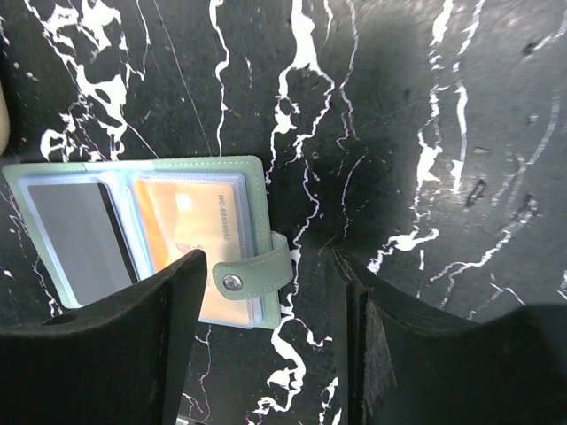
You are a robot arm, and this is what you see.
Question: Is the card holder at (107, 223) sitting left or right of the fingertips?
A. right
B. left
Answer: B. left

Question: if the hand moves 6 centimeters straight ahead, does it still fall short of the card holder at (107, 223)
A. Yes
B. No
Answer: B. No

